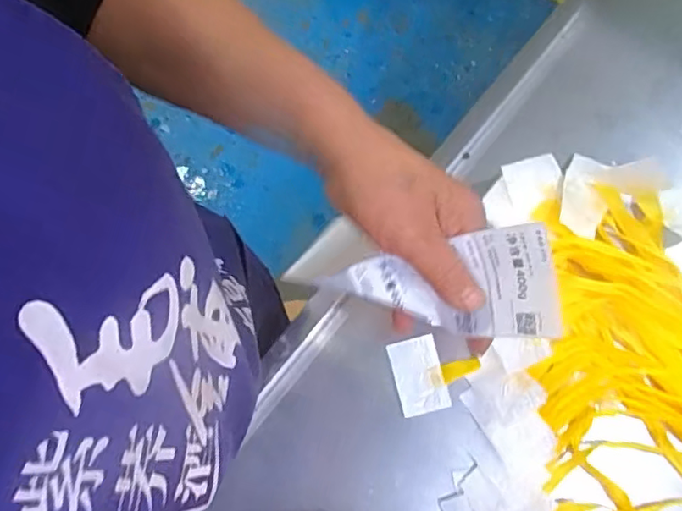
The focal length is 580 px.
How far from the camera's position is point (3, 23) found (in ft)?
0.627

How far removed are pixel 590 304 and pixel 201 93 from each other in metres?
0.324

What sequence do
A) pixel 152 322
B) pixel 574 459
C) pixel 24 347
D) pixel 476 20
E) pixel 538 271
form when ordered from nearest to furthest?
pixel 24 347 → pixel 152 322 → pixel 538 271 → pixel 574 459 → pixel 476 20

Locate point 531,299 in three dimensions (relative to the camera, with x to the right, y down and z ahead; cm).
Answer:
(10.1, 2.4, 30.0)

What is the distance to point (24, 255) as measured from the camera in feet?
0.624

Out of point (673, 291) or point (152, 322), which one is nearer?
point (152, 322)

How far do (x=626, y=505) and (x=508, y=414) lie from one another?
0.352ft

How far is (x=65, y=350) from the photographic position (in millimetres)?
197

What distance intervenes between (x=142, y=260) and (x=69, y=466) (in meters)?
0.077

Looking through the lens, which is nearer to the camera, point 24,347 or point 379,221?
point 24,347

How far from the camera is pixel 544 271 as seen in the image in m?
0.292

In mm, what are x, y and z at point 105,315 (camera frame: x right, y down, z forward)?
(-83, 21, 212)

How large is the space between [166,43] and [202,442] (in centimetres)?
21.7

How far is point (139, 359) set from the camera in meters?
0.225

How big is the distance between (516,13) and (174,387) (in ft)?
5.087

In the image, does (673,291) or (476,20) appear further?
(476,20)

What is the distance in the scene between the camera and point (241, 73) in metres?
0.330

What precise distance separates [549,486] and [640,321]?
14.6cm

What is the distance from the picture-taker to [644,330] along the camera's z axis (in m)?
0.433

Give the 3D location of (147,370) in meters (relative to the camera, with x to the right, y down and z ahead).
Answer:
(-0.074, 0.044, 0.229)

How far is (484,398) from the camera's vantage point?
0.448 m

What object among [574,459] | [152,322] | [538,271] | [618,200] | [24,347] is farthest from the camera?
[618,200]

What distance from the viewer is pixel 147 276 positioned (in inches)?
9.15
